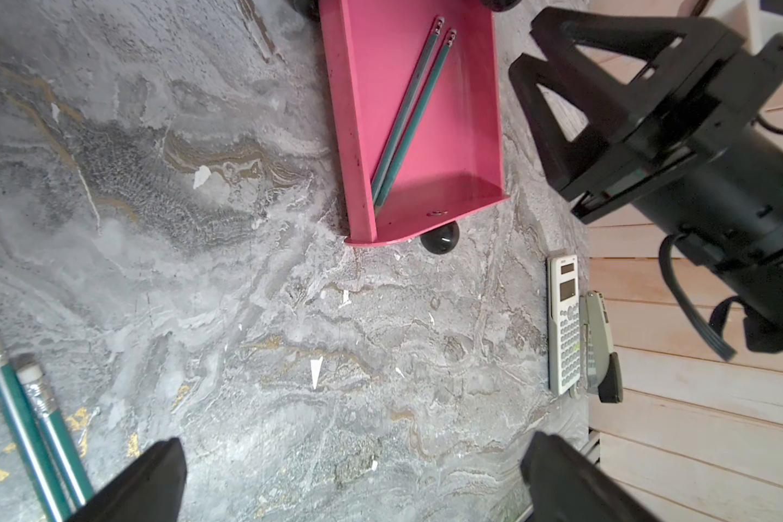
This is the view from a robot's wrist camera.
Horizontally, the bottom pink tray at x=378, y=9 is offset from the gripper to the right.
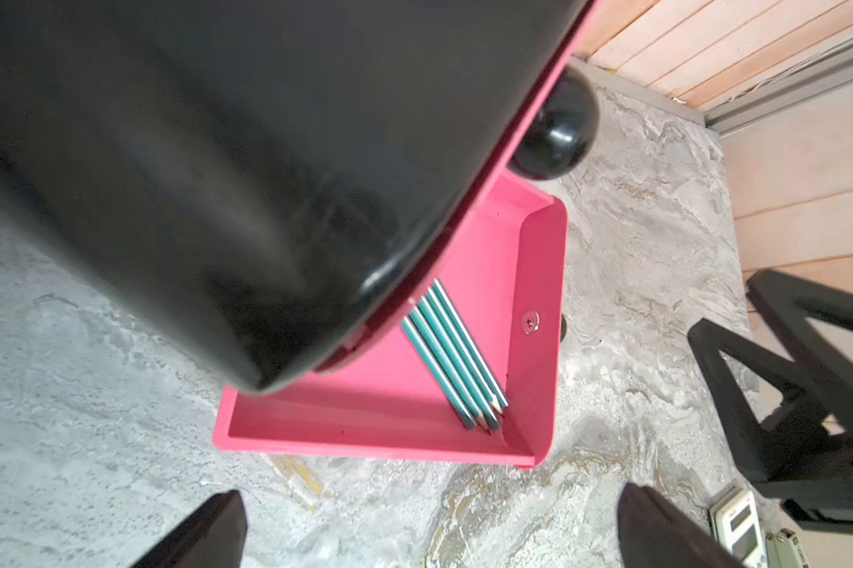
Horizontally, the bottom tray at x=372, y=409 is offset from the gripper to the left.
